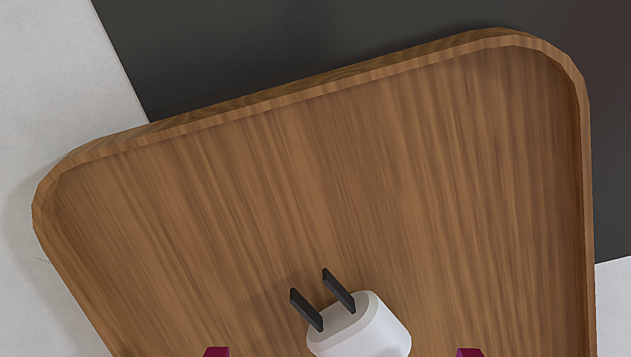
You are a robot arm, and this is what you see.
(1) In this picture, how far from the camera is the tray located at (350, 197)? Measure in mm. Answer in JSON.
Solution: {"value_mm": 146}
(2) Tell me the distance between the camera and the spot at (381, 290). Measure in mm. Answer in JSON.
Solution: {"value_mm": 162}
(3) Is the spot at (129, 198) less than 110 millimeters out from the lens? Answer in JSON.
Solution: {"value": false}
